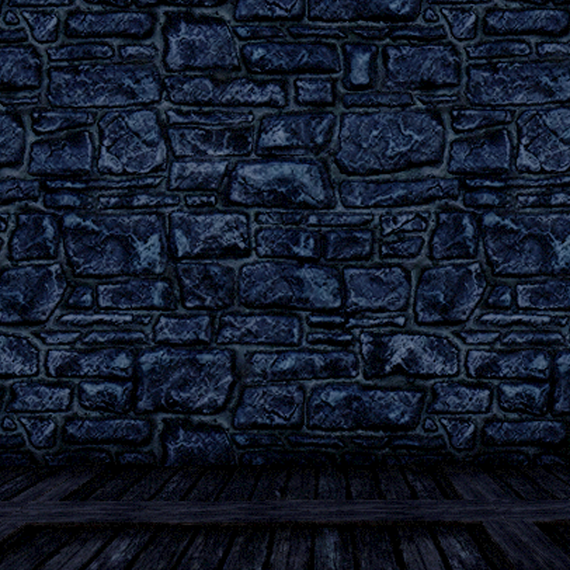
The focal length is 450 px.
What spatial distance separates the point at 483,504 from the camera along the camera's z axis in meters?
2.69

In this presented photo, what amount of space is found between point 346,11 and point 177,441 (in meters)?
3.89

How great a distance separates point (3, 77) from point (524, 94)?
4.38 meters

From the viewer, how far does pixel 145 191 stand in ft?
13.1

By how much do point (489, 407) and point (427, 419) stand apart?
53 cm

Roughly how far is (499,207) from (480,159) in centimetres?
43

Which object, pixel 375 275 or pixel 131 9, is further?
pixel 131 9

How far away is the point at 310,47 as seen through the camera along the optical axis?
394 centimetres

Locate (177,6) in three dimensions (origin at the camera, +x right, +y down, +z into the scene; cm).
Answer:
(-87, -232, 407)

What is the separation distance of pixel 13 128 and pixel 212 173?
1.71 m

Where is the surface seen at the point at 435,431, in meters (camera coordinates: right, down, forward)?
(1.28, 1.25, 3.60)

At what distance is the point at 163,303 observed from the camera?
391 cm

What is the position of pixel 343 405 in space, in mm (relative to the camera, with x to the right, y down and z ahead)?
(504, 1021, 3696)

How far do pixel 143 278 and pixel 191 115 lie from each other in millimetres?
1427

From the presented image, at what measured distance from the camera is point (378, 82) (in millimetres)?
3861

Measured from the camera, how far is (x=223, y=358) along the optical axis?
382 cm

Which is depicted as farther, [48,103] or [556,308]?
[48,103]

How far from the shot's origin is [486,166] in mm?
3718

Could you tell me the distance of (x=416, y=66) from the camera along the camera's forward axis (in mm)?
3838

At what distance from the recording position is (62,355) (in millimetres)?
3959
